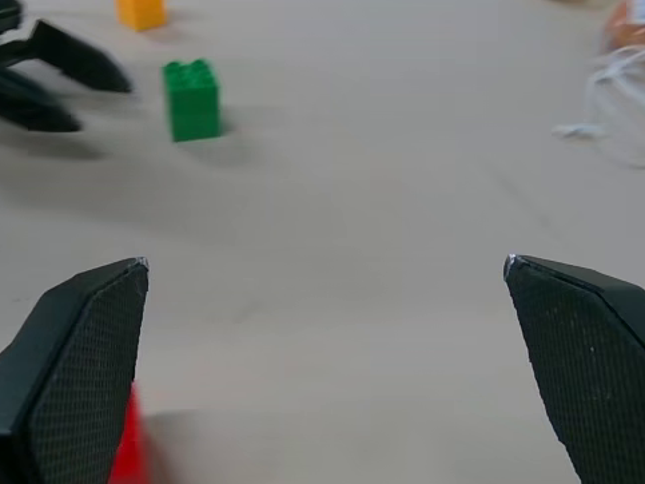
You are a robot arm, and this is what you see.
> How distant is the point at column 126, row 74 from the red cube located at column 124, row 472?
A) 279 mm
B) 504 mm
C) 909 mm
A
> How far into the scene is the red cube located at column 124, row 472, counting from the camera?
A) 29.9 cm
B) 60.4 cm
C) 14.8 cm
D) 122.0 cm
C
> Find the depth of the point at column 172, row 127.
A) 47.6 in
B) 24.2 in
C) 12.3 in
C
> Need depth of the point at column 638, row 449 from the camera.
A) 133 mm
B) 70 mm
B
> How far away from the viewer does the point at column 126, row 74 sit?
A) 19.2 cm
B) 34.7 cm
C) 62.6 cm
B
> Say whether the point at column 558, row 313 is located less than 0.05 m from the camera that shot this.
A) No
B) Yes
A
